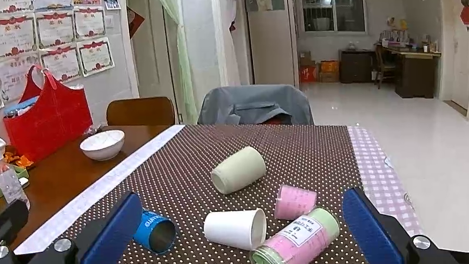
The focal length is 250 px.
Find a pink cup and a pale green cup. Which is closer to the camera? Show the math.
Pink cup: at (294, 201), depth ≈ 40.9 cm
Pale green cup: at (238, 168), depth ≈ 52.0 cm
Depths: 40.9 < 52.0
Closer to the camera: pink cup
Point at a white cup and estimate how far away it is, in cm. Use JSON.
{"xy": [234, 227], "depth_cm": 35.8}
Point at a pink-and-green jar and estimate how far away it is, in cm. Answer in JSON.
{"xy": [294, 245], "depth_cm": 30.0}
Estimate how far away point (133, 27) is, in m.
2.31
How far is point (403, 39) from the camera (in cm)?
395.4
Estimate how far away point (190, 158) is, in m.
0.70
